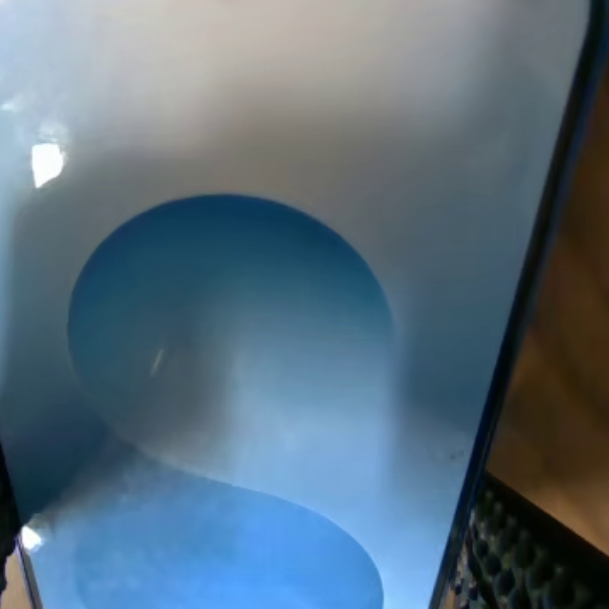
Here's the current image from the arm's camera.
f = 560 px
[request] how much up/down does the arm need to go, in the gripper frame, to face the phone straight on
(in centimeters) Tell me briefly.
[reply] Moving 5.7 cm up aligns it.
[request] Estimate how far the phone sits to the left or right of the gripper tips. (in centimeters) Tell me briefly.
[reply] Best guess: 0.2 cm right.
